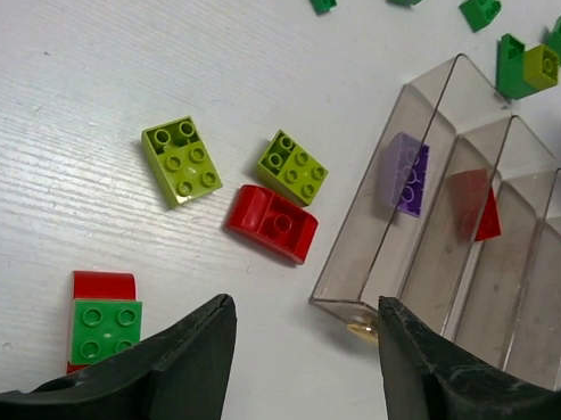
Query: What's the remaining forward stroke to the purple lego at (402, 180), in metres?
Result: 0.180 meters
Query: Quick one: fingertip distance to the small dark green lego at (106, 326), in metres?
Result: 0.129 meters
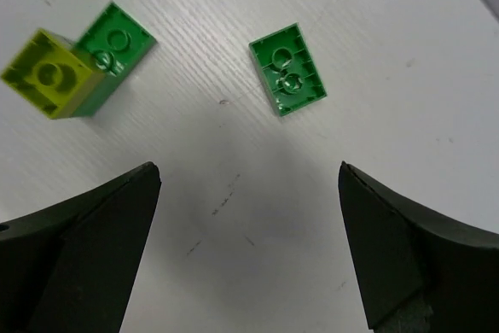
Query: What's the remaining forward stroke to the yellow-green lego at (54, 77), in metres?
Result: 0.045 meters
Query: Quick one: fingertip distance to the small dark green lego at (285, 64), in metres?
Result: 0.083 meters
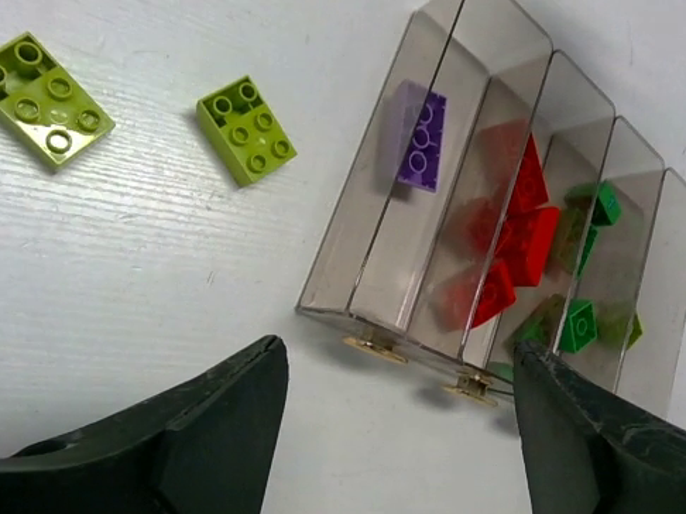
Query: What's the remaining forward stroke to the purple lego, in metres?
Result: 0.201 meters
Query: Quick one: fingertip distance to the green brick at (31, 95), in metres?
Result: 0.202 meters
